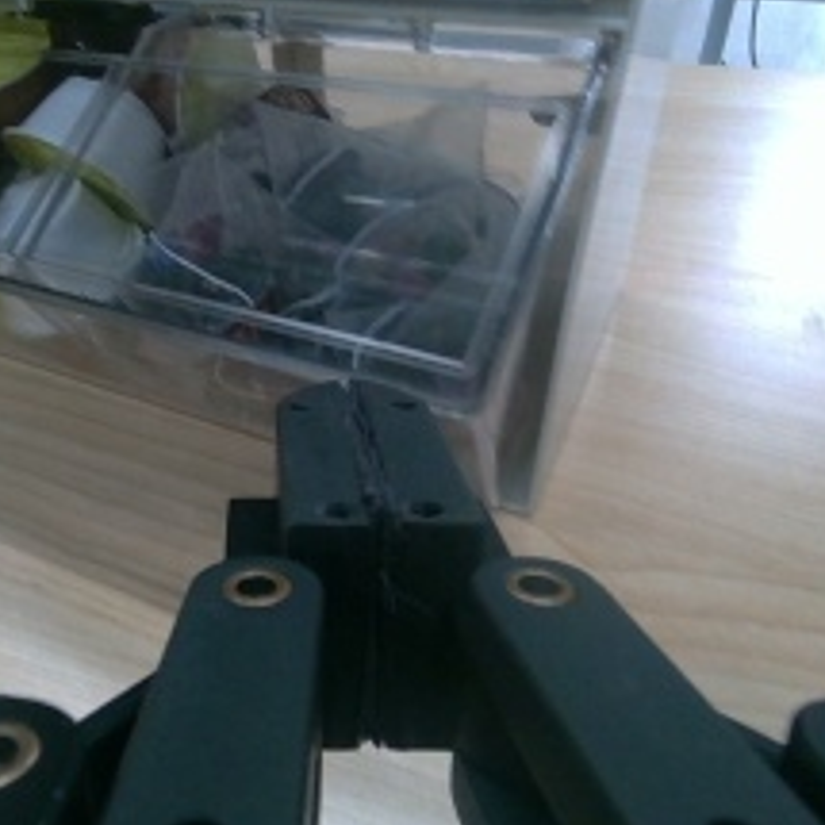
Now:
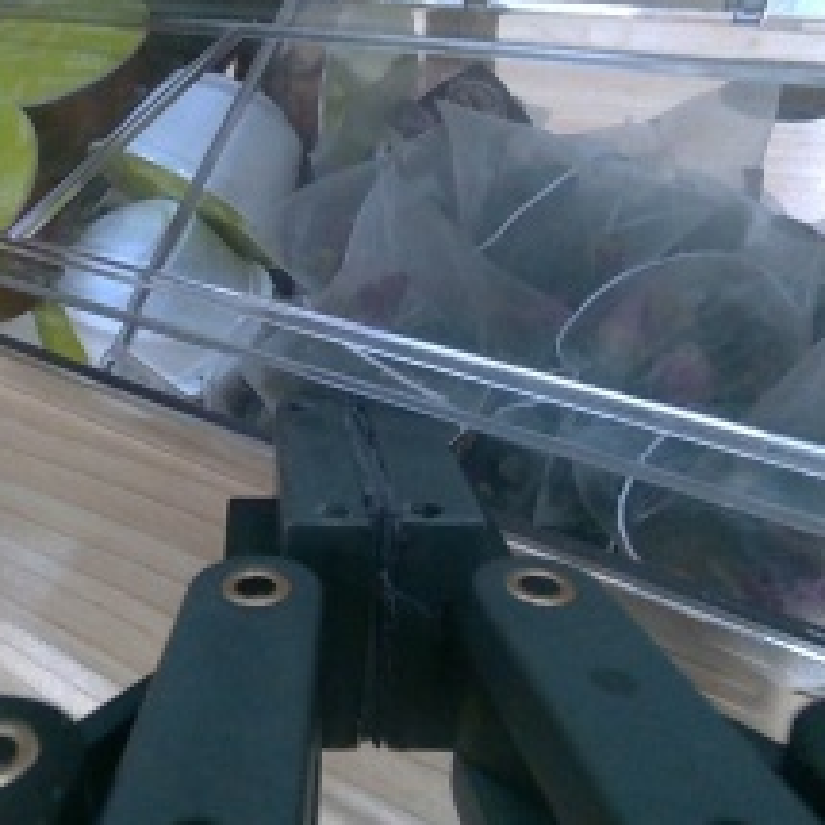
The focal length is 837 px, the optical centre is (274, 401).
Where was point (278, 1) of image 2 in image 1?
[139, 30]
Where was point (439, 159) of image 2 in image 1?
[260, 142]
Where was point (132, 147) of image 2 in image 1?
[35, 131]
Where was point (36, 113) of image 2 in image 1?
out of view
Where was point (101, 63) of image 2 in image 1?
[12, 70]
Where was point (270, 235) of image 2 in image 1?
[140, 197]
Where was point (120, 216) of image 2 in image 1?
[25, 185]
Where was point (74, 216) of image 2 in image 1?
out of view
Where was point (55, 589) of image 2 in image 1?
out of view
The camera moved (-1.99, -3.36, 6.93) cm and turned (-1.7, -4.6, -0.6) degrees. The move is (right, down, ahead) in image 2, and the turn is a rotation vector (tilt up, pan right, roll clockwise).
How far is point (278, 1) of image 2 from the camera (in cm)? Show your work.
Match in image 1: (139, 30)
Lens distortion: small
Without the rotation = (139, 30) rotated by (1.7, 4.6, 0.6) degrees = (210, 3)
Shift in x = 210 − 278 = -68 px
Pixels from centre = 210 − 274 = -64 px
Depth = (focal length × move right − pixels from centre × move ahead) ÷ shift = (837 × (-1.99) − (-64) × 6.93) ÷ (-68) = (-1665.63 − (-443.52)) ÷ (-68) = -1222.11 ÷ (-68) = 18.0 cm
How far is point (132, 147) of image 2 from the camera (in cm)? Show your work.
Match in image 1: (35, 131)
Lens distortion: small
Without the rotation = (35, 131) rotated by (1.7, 4.6, 0.6) degrees = (107, 107)
Shift in y = 107 − 147 = -40 px
Pixels from centre = 107 − 401 = -294 px
Depth = (focal length × move down − pixels from centre × move ahead) ÷ shift = (837 × (-3.36) − (-294) × 6.93) ÷ (-40) = (-2812.32 − (-2037.42)) ÷ (-40) = -774.9 ÷ (-40) = 19.4 cm
